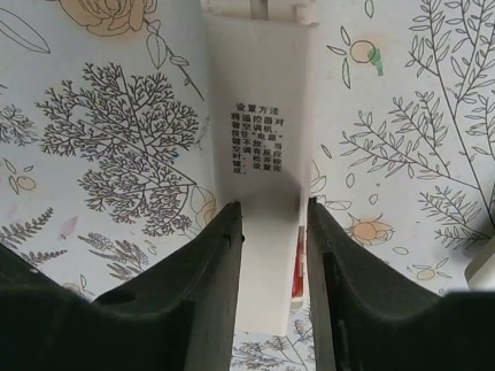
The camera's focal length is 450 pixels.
Can you see a slim white remote control? True or false?
True
